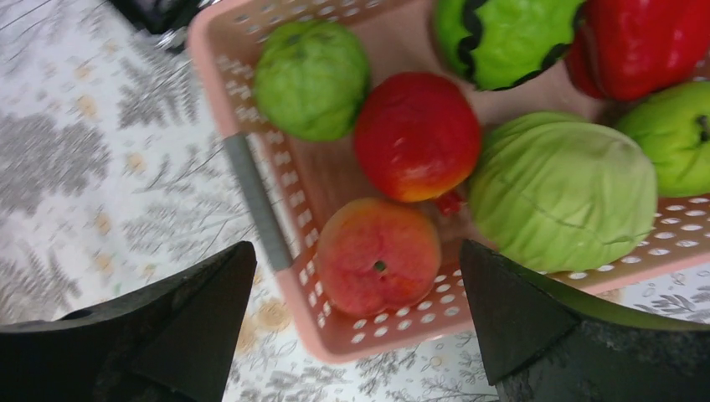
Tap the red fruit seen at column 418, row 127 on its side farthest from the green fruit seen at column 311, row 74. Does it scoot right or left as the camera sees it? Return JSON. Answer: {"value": "left"}
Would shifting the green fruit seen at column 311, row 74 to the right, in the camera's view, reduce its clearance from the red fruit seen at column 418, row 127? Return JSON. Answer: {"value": "yes"}
